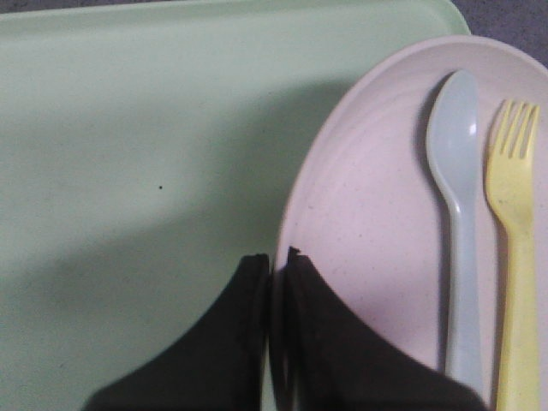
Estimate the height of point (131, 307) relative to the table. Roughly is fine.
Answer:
Its height is 0cm.
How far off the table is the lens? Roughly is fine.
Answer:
It's 21cm up.
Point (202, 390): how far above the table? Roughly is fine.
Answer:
Its height is 14cm.
